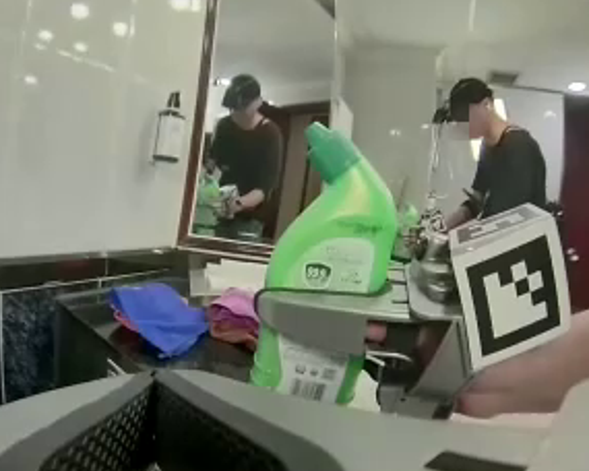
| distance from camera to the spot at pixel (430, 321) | 206 millimetres. |
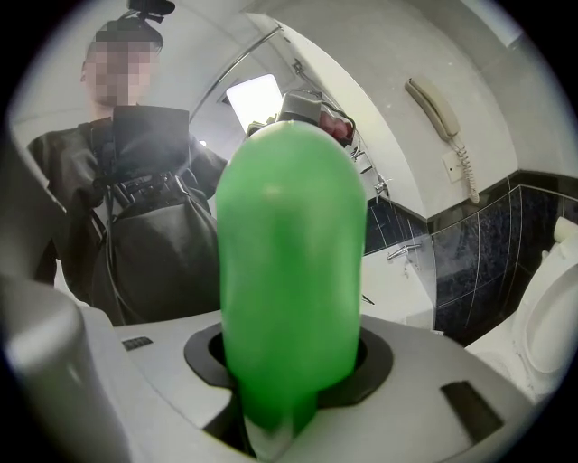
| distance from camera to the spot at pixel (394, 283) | 783 millimetres. |
